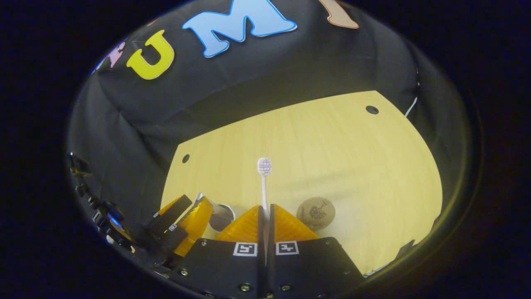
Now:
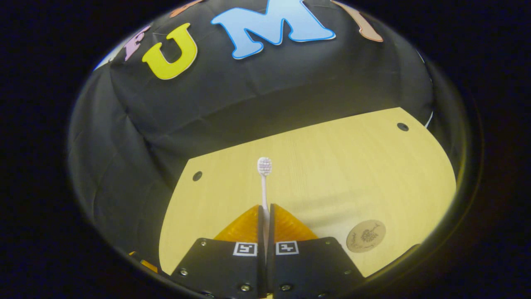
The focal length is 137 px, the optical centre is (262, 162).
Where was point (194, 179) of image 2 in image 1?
[183, 161]
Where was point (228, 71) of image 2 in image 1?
[202, 68]
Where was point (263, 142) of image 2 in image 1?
[238, 125]
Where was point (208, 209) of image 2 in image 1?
[194, 185]
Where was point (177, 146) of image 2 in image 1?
[167, 134]
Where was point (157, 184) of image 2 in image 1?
[152, 169]
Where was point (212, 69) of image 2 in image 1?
[188, 67]
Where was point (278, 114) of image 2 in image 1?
[250, 101]
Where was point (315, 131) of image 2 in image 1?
[283, 114]
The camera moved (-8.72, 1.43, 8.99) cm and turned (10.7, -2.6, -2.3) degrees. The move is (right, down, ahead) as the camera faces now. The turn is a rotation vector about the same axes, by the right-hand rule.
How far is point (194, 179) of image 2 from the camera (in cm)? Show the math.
Match in image 1: (183, 161)
Lens distortion: too large to triangulate
Depth ≈ 56.7 cm
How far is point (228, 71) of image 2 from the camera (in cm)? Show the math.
Match in image 1: (202, 68)
Lens distortion: too large to triangulate
Depth ≈ 39.1 cm
